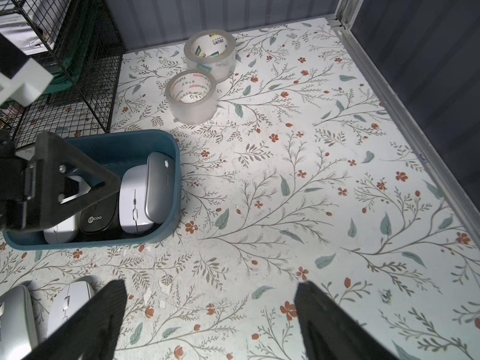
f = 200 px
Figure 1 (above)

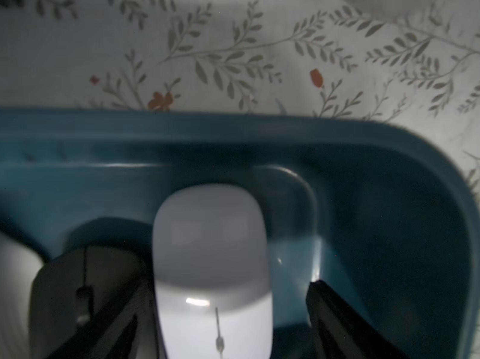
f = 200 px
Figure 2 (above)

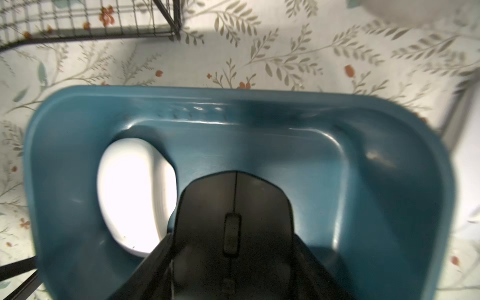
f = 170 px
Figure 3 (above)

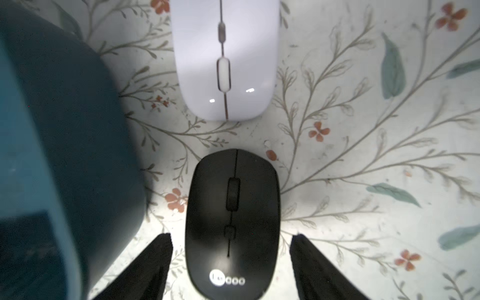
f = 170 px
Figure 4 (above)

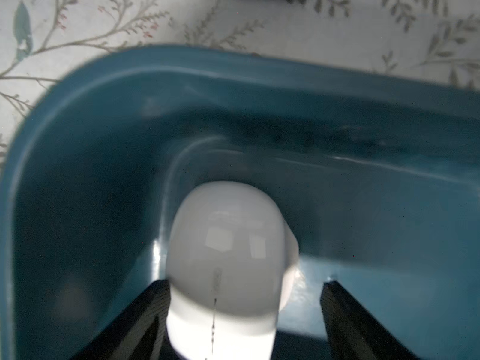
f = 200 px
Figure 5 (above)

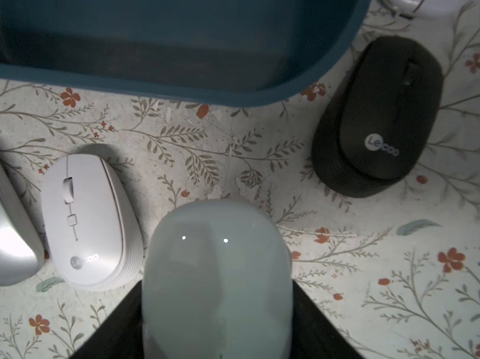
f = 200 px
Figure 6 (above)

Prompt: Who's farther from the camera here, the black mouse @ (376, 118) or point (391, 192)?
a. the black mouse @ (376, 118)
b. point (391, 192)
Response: b

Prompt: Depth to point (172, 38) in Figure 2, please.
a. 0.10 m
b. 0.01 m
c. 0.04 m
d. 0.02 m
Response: a

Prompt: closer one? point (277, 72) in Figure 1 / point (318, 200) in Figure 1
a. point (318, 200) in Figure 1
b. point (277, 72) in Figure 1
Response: a

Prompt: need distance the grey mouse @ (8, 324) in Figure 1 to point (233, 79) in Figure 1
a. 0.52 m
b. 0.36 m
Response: a

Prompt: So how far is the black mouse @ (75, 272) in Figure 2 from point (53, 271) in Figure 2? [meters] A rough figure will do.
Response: 0.01 m

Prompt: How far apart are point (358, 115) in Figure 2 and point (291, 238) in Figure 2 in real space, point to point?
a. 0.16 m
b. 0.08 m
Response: b

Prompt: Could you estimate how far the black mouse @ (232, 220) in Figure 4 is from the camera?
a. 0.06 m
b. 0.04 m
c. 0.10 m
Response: c

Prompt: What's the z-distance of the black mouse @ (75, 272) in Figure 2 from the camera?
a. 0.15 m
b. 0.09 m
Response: b

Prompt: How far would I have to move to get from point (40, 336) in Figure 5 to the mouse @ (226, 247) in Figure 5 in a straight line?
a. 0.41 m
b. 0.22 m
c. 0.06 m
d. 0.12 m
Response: c

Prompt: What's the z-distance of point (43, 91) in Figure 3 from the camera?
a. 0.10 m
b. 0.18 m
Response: b

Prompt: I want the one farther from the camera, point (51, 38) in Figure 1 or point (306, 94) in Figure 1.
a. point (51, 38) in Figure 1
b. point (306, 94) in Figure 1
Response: b

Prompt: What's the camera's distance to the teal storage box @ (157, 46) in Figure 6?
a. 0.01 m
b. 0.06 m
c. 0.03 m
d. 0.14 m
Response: d

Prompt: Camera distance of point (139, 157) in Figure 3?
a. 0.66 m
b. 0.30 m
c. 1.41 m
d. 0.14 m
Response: d

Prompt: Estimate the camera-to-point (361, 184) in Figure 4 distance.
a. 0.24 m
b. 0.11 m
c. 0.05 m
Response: b

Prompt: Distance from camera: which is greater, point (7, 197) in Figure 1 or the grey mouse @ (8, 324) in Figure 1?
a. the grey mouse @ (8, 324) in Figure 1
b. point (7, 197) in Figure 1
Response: a

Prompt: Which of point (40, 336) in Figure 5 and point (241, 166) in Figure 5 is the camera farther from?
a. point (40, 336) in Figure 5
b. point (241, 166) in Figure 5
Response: b

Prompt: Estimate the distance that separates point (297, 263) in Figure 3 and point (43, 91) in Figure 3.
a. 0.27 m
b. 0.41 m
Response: a

